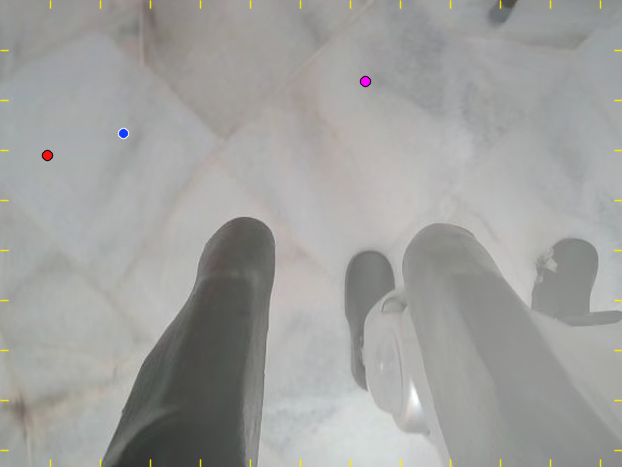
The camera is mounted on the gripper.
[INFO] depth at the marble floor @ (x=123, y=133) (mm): 642
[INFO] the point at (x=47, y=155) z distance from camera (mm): 648
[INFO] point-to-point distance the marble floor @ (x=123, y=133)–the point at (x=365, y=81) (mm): 366
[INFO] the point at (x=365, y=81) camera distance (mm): 631
